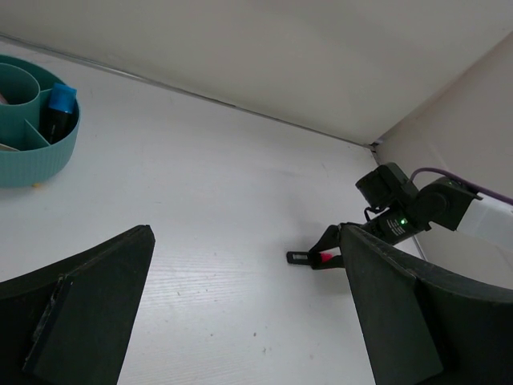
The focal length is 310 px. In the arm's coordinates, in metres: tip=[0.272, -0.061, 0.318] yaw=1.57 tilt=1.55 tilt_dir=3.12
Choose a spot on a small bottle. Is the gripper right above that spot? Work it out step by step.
Small bottle: at (61, 104)
Where the gripper would land: (114, 352)
Offset right in the image ~ -0.150 m
Offset up in the image ~ 0.253 m
Image right, in the arm's axes = (cos(yaw), sin(yaw)) = (cos(1.57), sin(1.57)) = (0.001, 1.000)
Image up, in the arm's axes = (-sin(yaw), cos(yaw)) = (-1.000, 0.001)
Move = offset right * image right + offset up * image up = -0.150 * (0.001, 1.000) + 0.253 * (-1.000, 0.001) = (-0.253, -0.150) m
Target = tip + move = (0.272, -0.061) + (-0.253, -0.150) = (0.019, -0.211) m
Distance to move = sqrt((-0.253)**2 + (-0.150)**2) = 0.294 m
Lined up (within 0.02 m)? 0.294 >= 0.02, so no
